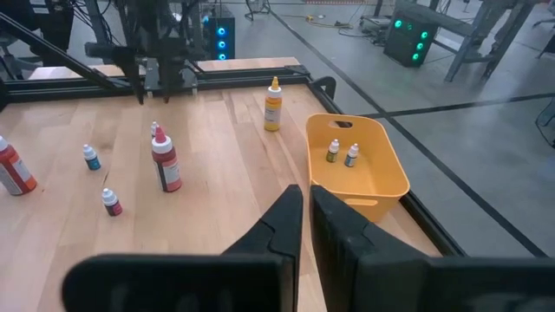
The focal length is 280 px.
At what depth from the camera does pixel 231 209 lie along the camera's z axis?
450 mm

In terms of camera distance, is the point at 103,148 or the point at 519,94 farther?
the point at 519,94

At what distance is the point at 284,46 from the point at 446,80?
6.368 feet

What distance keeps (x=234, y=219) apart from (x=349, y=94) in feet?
8.183

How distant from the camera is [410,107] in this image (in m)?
2.563

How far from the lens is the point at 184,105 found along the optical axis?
26.80 inches

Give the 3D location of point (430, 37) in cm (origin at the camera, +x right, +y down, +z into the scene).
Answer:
(185.6, -139.7, 330.0)

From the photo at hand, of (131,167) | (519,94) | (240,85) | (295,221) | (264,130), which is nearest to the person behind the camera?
(295,221)

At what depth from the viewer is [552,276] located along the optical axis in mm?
34

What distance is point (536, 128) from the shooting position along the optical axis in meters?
2.382

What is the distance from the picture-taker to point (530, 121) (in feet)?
8.105

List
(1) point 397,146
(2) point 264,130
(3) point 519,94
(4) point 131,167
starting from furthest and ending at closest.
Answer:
(3) point 519,94 > (1) point 397,146 > (2) point 264,130 > (4) point 131,167

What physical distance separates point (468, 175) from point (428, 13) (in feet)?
7.952

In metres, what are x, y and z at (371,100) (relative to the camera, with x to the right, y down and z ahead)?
(0.915, -0.521, 2.623)

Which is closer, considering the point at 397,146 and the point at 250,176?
the point at 250,176

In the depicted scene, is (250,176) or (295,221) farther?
(250,176)

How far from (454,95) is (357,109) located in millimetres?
1141

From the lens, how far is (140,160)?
1.708 ft

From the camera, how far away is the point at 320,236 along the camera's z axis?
0.296 ft

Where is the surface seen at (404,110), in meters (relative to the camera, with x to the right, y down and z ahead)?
(1.165, -0.404, 2.494)

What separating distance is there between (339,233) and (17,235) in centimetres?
49.4

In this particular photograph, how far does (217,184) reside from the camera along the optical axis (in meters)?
0.489

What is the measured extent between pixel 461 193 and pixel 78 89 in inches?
76.73
